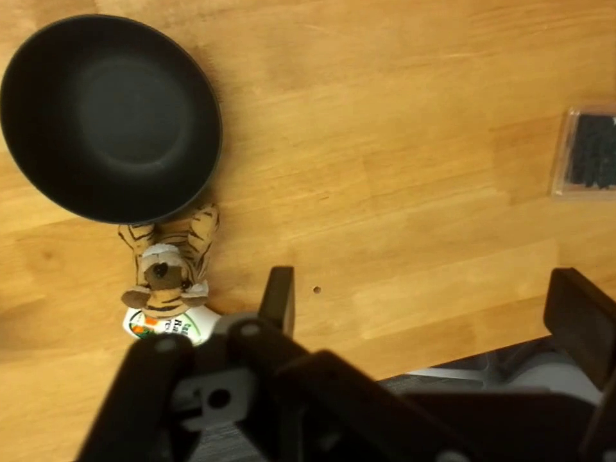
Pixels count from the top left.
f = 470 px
Question: Work out how much farther pixel (253, 256) lies from the camera than pixel (567, 434) does. I need it in mm. No need to be exact.
Answer: Approx. 440 mm

Question: Work out how much farther pixel (32, 321) lies from the camera than pixel (77, 63) does. I need it in mm. No need to be exact.
Answer: Approx. 97 mm

Question: Work out how much farther pixel (554, 253) lies from the camera than pixel (322, 31) does. I need it in mm. No need to be exact.
Answer: Approx. 120 mm

Question: Tell me the distance from the viewpoint to pixel (509, 163). I need it in mm. No need to be exact.
Answer: Approx. 521 mm

